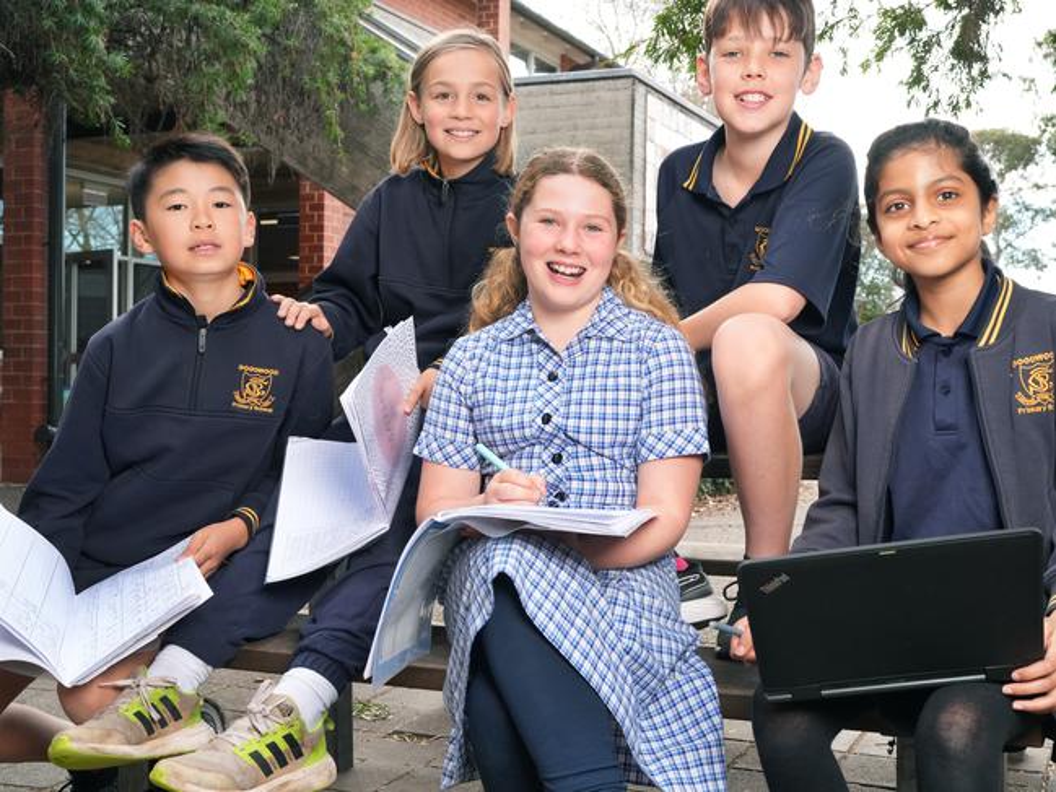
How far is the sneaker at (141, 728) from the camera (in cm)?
235.7
